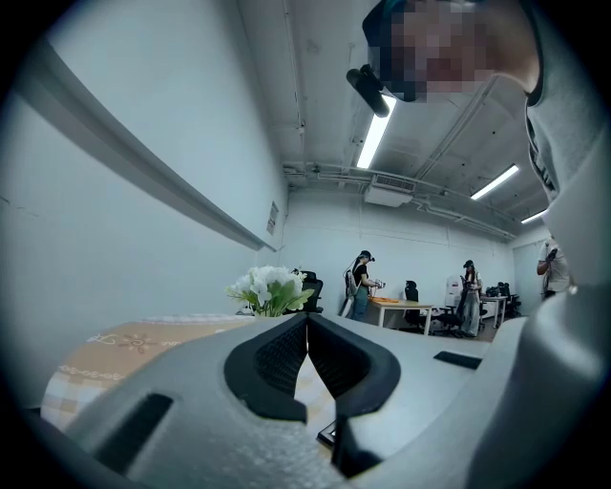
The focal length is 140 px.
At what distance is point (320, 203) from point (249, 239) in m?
1.916

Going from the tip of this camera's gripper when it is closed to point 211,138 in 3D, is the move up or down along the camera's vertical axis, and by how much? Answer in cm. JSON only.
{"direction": "up", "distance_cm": 84.2}

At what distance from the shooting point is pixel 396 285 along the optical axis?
2.816 meters

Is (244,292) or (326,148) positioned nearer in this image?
(244,292)

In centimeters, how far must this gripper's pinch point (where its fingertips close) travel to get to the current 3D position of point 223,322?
70.0

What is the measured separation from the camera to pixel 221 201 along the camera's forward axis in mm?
1138

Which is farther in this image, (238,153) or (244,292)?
(238,153)

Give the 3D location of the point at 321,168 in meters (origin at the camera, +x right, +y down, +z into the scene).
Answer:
(0.340, -1.541, 2.804)

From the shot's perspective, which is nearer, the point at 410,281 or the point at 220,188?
the point at 220,188

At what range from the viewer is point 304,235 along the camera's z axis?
10.371ft

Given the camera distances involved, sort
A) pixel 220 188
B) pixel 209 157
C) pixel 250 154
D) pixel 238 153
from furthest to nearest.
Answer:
pixel 250 154
pixel 238 153
pixel 220 188
pixel 209 157

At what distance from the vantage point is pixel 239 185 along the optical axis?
136.0cm

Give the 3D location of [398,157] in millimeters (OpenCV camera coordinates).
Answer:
(1848, -1679, 2295)

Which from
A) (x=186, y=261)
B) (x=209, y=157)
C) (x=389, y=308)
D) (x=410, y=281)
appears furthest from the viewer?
(x=410, y=281)

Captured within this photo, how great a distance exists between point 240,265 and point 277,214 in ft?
4.160

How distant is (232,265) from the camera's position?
167.2 centimetres

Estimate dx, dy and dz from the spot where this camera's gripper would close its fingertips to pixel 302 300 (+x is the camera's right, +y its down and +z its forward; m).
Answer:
(-0.014, 0.078, 0.197)

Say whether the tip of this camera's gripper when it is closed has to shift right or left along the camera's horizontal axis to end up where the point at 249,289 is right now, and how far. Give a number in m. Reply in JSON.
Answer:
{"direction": "left", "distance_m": 0.102}

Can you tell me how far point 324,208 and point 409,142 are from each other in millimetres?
2197

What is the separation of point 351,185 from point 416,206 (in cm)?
184.7

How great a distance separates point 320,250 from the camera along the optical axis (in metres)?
3.073

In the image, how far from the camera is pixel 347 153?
223.2cm

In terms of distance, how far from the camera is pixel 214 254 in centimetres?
132.4

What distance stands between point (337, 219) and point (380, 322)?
88.13 inches

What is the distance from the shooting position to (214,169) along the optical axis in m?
0.966

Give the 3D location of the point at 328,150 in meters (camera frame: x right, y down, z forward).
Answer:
(0.447, -1.718, 2.403)

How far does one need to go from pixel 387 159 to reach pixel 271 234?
2.742m
